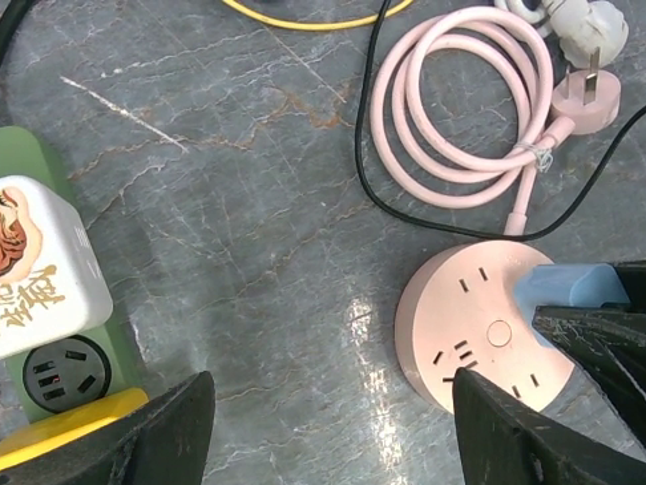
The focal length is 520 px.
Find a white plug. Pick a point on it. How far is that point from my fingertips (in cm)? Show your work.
Where the fingertips would meet: pixel (332, 386), depth: about 14.9 cm
White plug: pixel (586, 25), depth: about 27.7 cm
Ahead = object depth - fingertip depth = 27.7 - 14.9 = 12.8 cm
Right of the fingertips: about 13.5 cm
Down from the fingertips: about -17.7 cm
Total distance = sqrt(ahead^2 + right^2 + down^2) = sqrt(12.8^2 + 13.5^2 + (-17.7)^2) = 25.7 cm
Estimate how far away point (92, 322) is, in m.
0.19
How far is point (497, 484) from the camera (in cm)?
10.8
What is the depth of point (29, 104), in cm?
25.1
